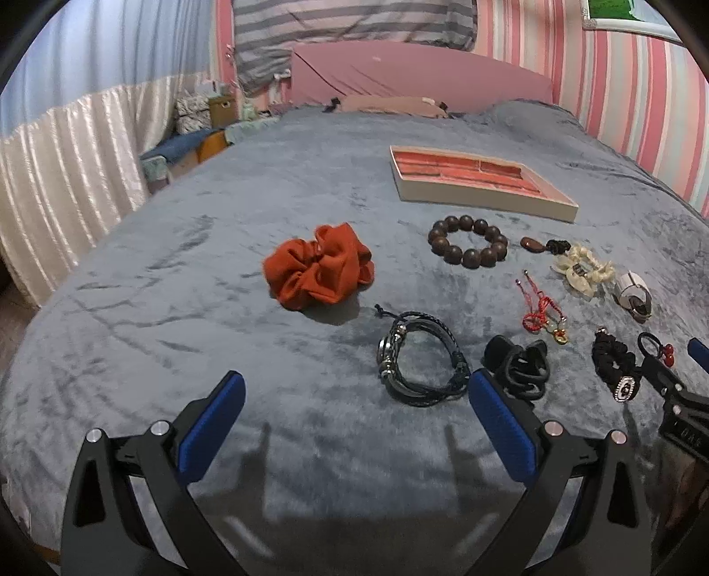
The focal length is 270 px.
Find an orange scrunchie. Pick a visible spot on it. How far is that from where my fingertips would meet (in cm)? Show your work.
Where the fingertips would meet: at (355, 361), depth ≈ 13.1 cm
Orange scrunchie: at (323, 269), depth ≈ 19.3 cm
Forward = object depth - fingertip depth = 19.3 - 13.1 = 6.2 cm
Right of the fingertips ≈ -2.2 cm
Down from the fingertips ≈ -5.0 cm
Distance = √(forward² + right² + down²) = √(6.2² + (-2.2)² + (-5.0)²) = 8.3 cm
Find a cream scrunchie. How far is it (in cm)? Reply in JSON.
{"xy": [584, 282], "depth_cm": 21.8}
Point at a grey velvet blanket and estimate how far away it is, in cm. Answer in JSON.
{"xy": [328, 476], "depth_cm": 12.2}
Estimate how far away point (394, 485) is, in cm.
11.7
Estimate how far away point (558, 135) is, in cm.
80.1
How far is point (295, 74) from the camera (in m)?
1.457
